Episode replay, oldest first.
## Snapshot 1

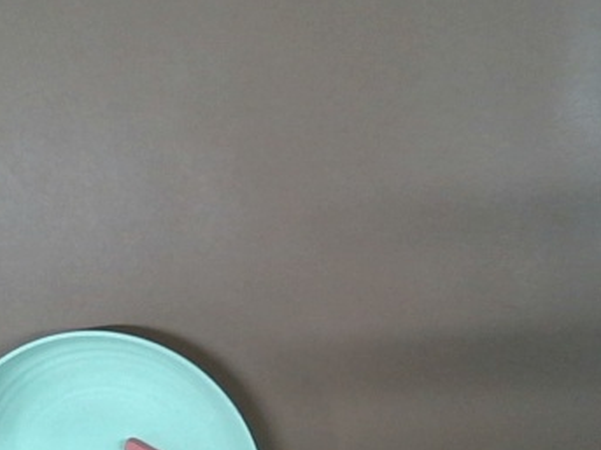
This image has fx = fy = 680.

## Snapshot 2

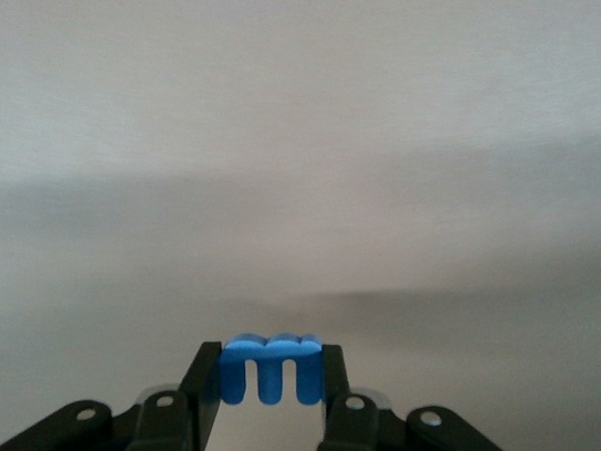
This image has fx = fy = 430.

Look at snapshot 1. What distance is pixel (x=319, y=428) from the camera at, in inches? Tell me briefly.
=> Depth: 16.0 in.
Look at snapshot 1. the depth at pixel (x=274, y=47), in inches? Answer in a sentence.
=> I'd say 15.7 in.
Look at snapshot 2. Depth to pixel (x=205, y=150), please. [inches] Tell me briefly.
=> 8.4 in or so.
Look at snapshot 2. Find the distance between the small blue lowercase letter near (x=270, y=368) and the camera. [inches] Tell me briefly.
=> About 5.9 in from the camera.
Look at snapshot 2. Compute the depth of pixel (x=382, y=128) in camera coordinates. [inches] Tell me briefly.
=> 8.2 in from the camera.
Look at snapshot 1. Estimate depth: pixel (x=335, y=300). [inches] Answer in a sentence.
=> It's 15.9 in away.
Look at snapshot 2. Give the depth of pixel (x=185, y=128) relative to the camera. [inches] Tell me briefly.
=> Estimated at 8.4 in.
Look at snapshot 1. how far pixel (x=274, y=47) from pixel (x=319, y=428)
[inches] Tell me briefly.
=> Just about 8.9 in.
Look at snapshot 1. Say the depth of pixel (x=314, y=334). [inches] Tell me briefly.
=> About 15.9 in from the camera.
